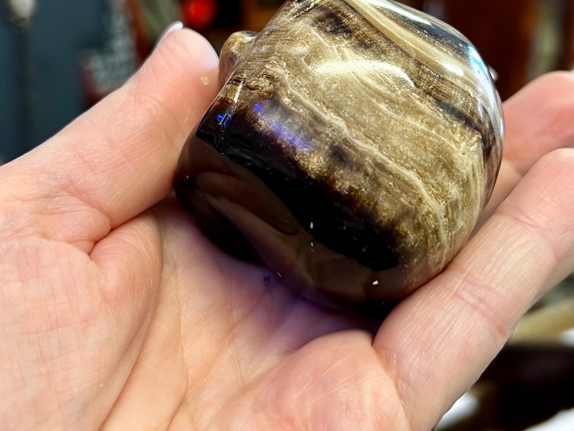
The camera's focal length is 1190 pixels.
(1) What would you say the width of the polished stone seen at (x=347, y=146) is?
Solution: 0.056 m
